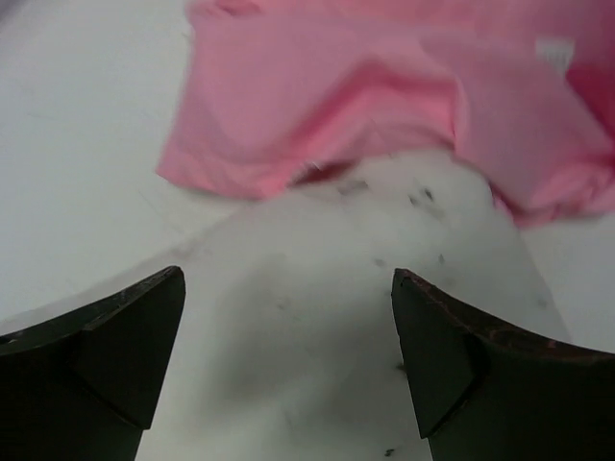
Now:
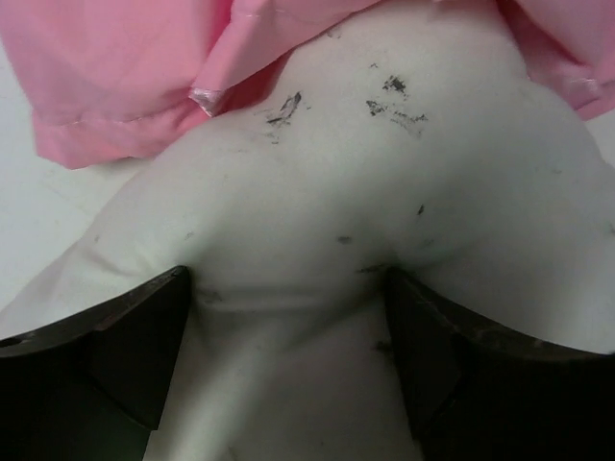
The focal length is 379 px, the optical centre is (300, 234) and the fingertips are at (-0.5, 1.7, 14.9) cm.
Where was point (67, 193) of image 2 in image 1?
[156, 204]
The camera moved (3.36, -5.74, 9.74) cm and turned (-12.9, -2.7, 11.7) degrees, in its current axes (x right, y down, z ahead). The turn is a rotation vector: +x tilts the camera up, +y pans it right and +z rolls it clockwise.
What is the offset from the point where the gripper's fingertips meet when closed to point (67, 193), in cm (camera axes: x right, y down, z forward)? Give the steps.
Same point in image 1: (156, 204)
Lens distortion: small
With the camera's turn undone = (156, 204) rotated by (12.9, 2.7, -11.7) degrees = (159, 146)
Shift in x = 159 - 67 = 92 px
Pixels from centre = 159 - 300 = -141 px
Depth = (focal length * move right - pixels from centre * move ahead) / shift = (379 * 3.36 - (-141) * 9.74) / 92 = (1273.44 - (-1373.34)) / 92 = 2646.78 / 92 = 28.8 cm
Right of the camera ≈ -17.9 cm
Down from the camera ≈ -3.1 cm
From the fingertips = (right, down, depth) - fingertips = (-17.9, -3.1, 28.8) - (-0.5, 1.7, 14.9) = (-17.4, -4.8, 13.9) cm
Between the fingers? no
